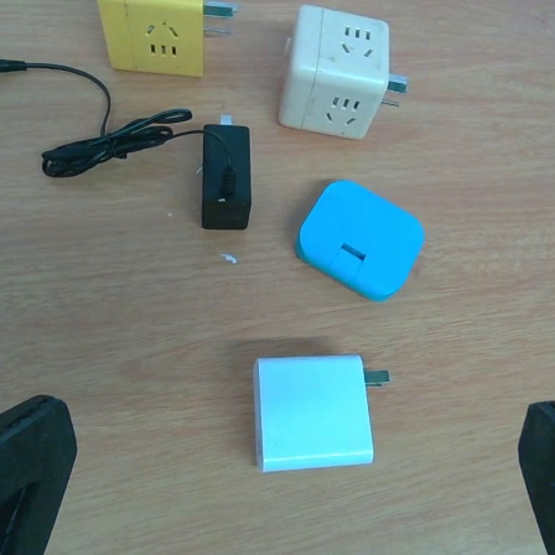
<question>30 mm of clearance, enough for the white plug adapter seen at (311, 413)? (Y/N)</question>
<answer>N</answer>
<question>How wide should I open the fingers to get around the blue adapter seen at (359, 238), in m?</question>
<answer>I'd say 0.065 m.</answer>
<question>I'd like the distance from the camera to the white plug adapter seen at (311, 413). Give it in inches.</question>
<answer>8.6 in, roughly.</answer>
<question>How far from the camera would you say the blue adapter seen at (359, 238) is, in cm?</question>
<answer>Roughly 27.4 cm from the viewpoint.</answer>
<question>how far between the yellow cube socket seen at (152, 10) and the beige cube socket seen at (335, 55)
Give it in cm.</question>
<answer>Looks like 10.6 cm.</answer>
